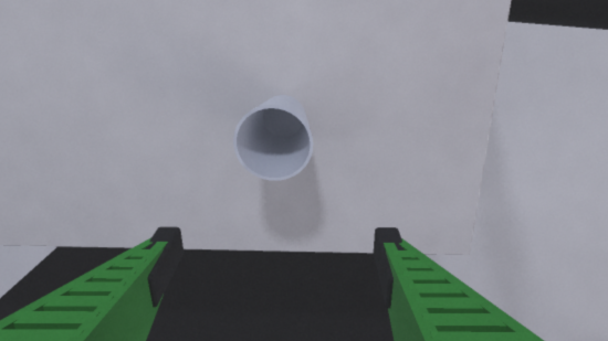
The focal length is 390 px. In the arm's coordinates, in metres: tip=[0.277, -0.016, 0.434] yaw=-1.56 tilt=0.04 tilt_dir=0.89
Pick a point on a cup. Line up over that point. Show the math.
Cup: pixel (274, 139)
Where the gripper would land: (312, 68)
Offset right in the picture ≈ -0.045 m
Offset up in the picture ≈ -0.080 m
Picture right, in the arm's axes = (cos(yaw), sin(yaw)) = (cos(-1.56), sin(-1.56)) = (0.011, -1.000)
Picture up, in the arm's axes = (-sin(yaw), cos(yaw)) = (1.000, 0.011)
Move = offset right × picture right + offset up × picture up = -0.045 × (0.011, -1.000) + (-0.080) × (1.000, 0.011) = (-0.080, 0.044) m
Goal = tip + move = (0.277, -0.016) + (-0.080, 0.044) = (0.197, 0.028) m
Length of the move = √((-0.080)² + 0.044²) = 0.091 m
Lined up already (within 0.02 m)? 0.091 ≥ 0.02, so no
